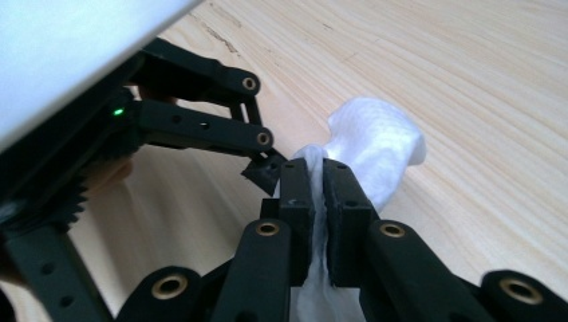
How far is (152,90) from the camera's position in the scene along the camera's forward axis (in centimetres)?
10.5

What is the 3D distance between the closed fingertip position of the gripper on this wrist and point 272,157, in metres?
0.019

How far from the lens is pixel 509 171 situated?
0.164m

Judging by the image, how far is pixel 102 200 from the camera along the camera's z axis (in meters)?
0.171

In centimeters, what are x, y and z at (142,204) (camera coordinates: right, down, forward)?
(-8.1, 2.5, 16.7)

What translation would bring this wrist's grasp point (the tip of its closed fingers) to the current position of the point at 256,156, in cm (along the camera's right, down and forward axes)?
(-2.0, -0.8, 0.9)

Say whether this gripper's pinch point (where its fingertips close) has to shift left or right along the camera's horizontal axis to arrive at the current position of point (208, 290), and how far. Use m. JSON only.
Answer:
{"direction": "left", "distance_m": 0.024}

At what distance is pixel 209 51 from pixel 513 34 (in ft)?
0.822

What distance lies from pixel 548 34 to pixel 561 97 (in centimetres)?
7.5

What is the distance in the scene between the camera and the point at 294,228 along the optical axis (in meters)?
0.072

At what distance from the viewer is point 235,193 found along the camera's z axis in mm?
168

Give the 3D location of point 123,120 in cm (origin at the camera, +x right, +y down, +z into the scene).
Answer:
(-4.9, -1.3, 9.0)

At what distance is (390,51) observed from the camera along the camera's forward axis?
23.2 centimetres

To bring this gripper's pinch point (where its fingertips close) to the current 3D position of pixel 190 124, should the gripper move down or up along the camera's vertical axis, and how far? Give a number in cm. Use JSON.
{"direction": "up", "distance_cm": 1.9}

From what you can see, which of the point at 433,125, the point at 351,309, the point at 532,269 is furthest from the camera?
the point at 433,125

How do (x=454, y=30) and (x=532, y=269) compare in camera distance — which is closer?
(x=532, y=269)

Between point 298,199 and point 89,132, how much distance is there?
65mm

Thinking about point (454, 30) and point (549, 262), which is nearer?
point (549, 262)

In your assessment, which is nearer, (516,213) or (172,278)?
(172,278)

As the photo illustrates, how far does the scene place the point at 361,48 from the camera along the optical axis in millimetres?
236

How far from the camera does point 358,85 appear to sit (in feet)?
0.697

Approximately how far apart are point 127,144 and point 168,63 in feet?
0.097

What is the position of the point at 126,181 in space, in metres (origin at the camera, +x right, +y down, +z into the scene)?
(-0.096, 0.013, 0.177)

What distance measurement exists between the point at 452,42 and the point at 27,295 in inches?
12.68

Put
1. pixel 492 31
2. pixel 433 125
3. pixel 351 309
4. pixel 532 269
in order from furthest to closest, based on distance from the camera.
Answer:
1. pixel 492 31
2. pixel 433 125
3. pixel 532 269
4. pixel 351 309

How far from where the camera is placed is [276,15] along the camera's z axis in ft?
0.897

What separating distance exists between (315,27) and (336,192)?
222mm
